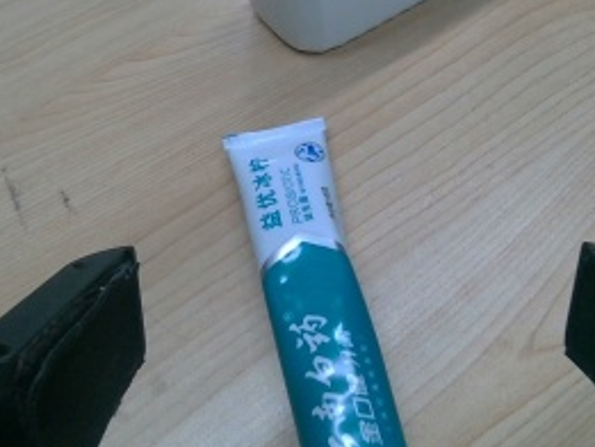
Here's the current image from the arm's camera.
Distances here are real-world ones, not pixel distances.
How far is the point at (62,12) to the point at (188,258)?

Around 7.6 inches.

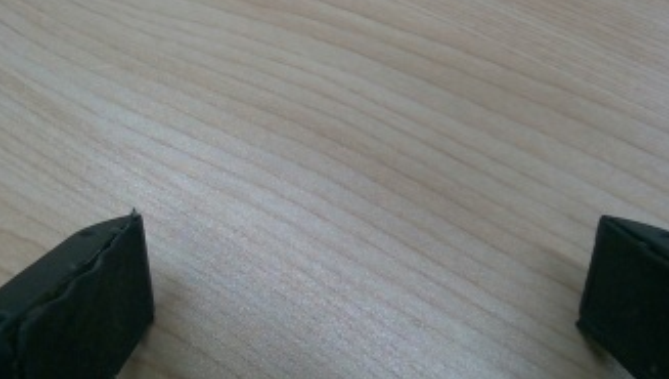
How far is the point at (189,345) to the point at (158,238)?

Around 1.0 inches.

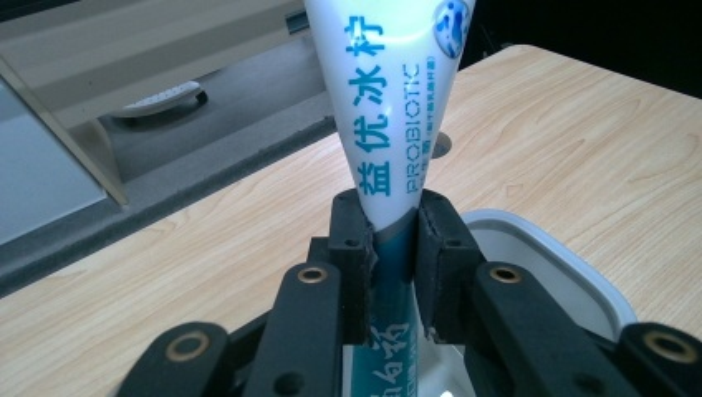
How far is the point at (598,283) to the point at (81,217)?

Around 59.8 inches.

